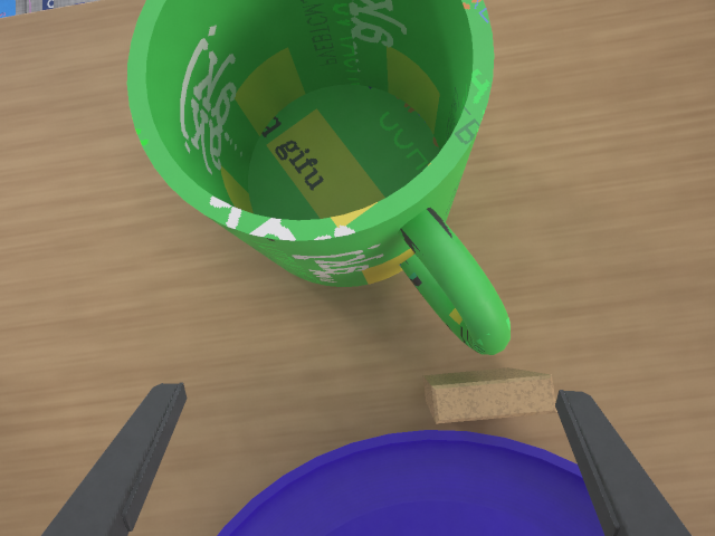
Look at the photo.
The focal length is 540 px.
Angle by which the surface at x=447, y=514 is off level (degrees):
0
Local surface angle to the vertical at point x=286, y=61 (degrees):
0
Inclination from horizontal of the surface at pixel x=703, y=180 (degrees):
0
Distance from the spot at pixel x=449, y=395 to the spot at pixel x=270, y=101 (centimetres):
12.0
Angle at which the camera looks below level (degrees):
80
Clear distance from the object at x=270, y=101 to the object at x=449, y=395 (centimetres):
0.6
